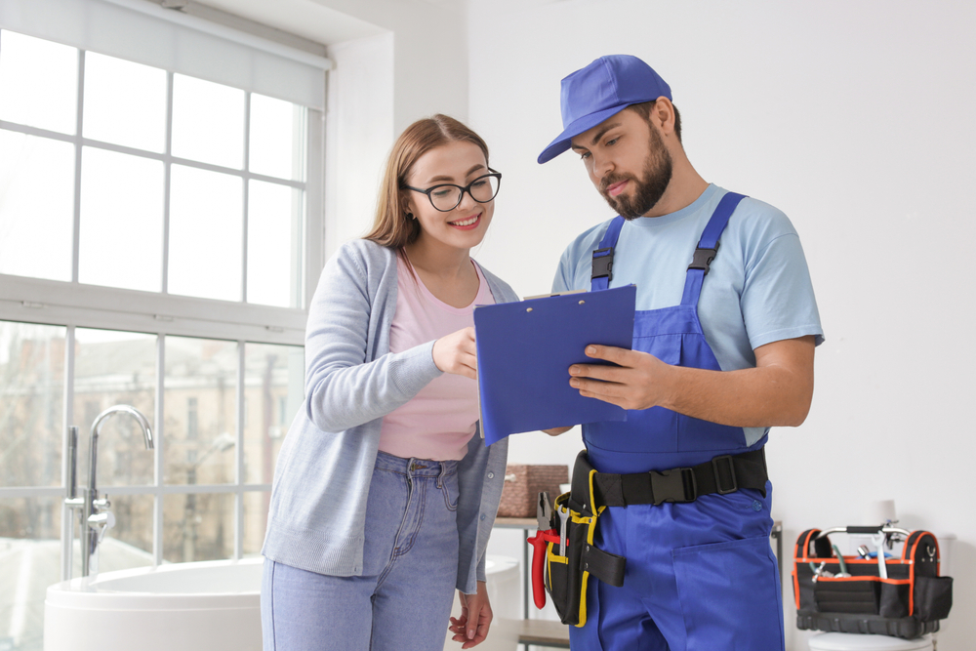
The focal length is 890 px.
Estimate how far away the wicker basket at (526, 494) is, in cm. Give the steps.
Edge pixels: (503, 482), (568, 482)
Real size ≈ 23.9 cm
Size in pixels = 568 - 503 = 65 px
Distance from the camera = focal length · real size / size in pixels = 890 · 23.9 / 65 = 327.2 cm
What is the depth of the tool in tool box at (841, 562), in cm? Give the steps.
Edge pixels: (832, 543), (846, 577)
Real size ≈ 11.2 cm
Size in pixels = √((846 - 832)² + (577 - 543)²) = 37 px
Distance from the camera = focal length · real size / size in pixels = 890 · 11.2 / 37 = 269.4 cm
